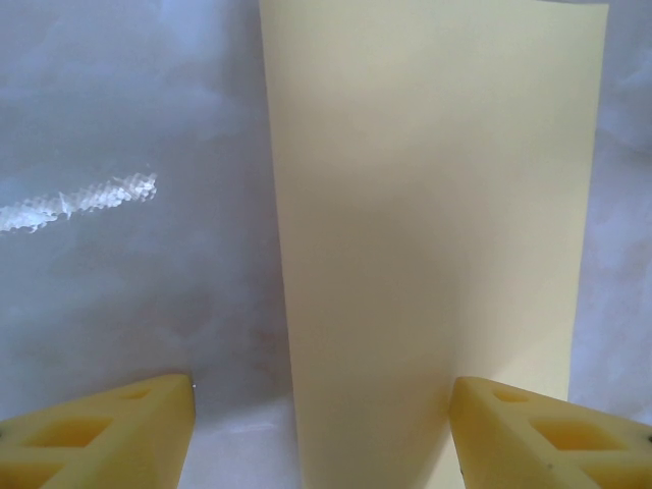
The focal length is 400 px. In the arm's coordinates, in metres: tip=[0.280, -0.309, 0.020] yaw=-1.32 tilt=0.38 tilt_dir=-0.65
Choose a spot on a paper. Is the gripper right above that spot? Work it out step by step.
Paper: pixel (433, 122)
Going straight down, the gripper lands at: (317, 384)
Gap right in the image ≈ 0.026 m
Gap up in the image ≈ 0.061 m
Image right, in the arm's axes = (cos(yaw), sin(yaw)) = (cos(-1.32), sin(-1.32)) = (0.248, -0.969)
Image up, in the arm's axes = (-sin(yaw), cos(yaw)) = (0.969, 0.248)
Move = gap right · image right + gap up · image up = 0.026 · (0.248, -0.969) + 0.061 · (0.969, 0.248) = (0.066, -0.010) m
Target = tip + move = (0.280, -0.309) + (0.066, -0.010) = (0.346, -0.319) m
Length of the move = √(0.066² + (-0.010)²) = 0.067 m
Lined up (within 0.02 m)? 0.067 ≥ 0.02, so no
